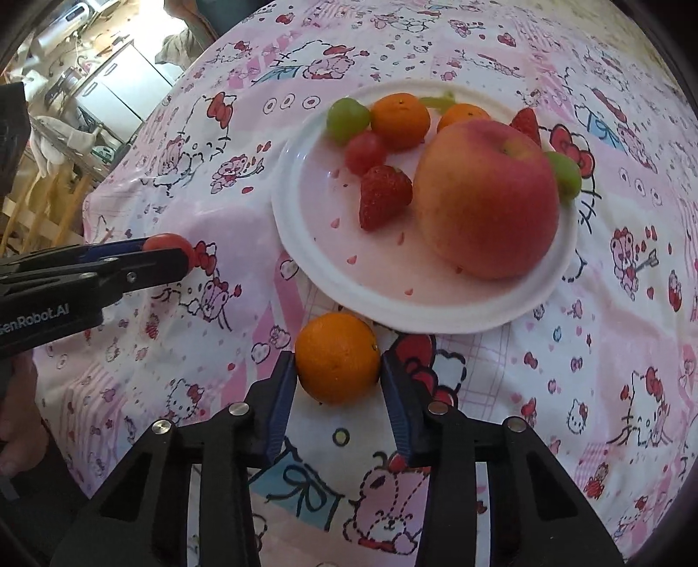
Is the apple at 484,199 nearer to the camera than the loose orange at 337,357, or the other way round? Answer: apple
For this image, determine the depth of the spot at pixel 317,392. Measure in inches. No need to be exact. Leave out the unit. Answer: 5
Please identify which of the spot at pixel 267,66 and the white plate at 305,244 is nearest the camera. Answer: white plate at 305,244
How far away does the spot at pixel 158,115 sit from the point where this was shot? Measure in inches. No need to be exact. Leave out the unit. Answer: 10
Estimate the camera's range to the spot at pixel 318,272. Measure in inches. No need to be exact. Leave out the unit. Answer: 6
